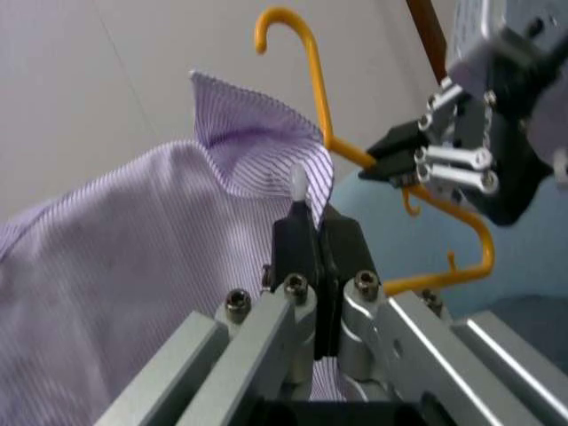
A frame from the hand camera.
Input: How far is the point at column 382, row 131 from me, looking through this camera?
Output: 0.866 m.
Input: What's the distance from my viewpoint to the point at column 299, row 192?
Output: 0.148 m.
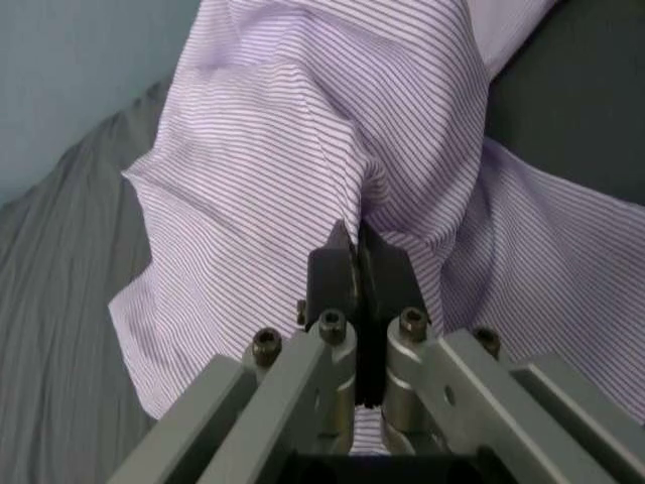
Input: How far is the point at column 431, row 91 from me, looking through this camera?
Output: 0.156 m.
Input: What's the distance from my viewpoint to the point at column 458, row 193?
Output: 0.173 m.
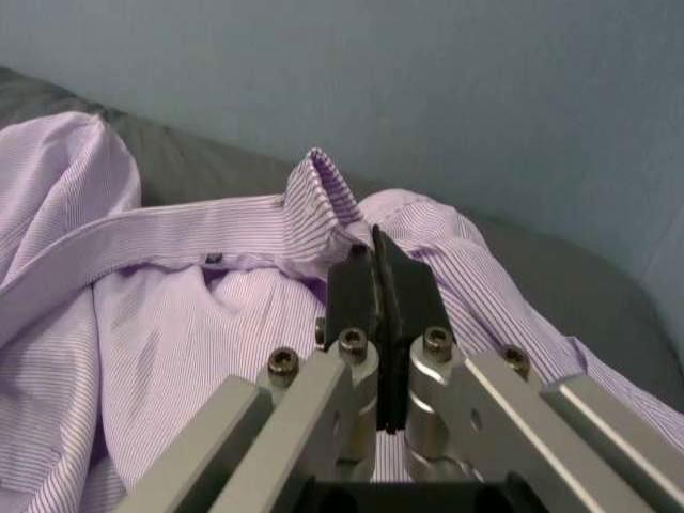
Input: How far is the point at column 391, row 304 from me, looking through this camera?
Output: 0.110 m.
Input: What's the distance from my viewpoint to the point at column 232, row 367?
Output: 0.227 m.
